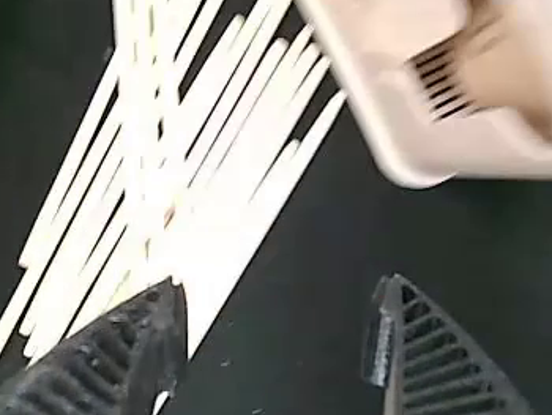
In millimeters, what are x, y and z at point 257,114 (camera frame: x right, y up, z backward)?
(-7, 37, -281)

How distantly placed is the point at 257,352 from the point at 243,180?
0.225ft

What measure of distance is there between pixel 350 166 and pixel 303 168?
19mm

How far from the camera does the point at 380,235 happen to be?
0.292 metres

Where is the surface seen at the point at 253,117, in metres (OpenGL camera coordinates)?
(-0.009, 0.035, -0.281)

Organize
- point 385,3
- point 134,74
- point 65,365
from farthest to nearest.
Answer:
point 134,74 → point 385,3 → point 65,365

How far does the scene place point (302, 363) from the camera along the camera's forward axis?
28.9 cm

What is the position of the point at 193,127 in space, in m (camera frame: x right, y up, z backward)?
(-0.032, 0.031, -0.278)

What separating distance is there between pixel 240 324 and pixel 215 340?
0.012 metres

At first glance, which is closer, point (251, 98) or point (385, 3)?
point (385, 3)

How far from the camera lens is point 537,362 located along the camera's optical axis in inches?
12.04

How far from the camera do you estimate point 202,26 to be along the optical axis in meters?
0.276

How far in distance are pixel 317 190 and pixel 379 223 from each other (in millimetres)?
29

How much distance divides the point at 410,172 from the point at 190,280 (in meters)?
0.098

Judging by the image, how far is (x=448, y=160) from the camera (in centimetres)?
26.1

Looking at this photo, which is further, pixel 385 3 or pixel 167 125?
pixel 167 125

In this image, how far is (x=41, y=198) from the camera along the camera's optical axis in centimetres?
27.0

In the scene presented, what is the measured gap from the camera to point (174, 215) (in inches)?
10.92

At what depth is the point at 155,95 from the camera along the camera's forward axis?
0.275 meters

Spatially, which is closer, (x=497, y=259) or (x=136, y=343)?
(x=136, y=343)

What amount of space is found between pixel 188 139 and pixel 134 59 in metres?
0.037

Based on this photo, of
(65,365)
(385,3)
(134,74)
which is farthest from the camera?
(134,74)

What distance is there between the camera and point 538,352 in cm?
30.6
